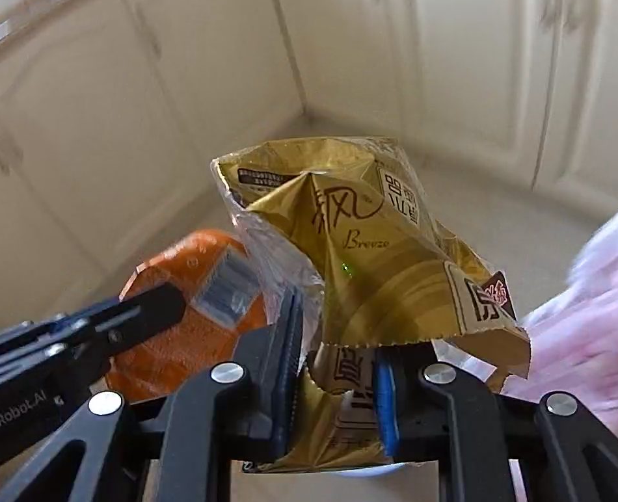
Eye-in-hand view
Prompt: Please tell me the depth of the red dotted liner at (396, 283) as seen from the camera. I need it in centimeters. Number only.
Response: can't see any red dotted liner

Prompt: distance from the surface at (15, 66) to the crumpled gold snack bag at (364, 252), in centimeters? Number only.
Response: 92

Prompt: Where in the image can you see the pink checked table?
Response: not in this picture

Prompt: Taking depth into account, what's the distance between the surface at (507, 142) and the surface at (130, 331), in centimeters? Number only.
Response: 94

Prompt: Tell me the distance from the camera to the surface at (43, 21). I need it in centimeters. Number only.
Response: 62

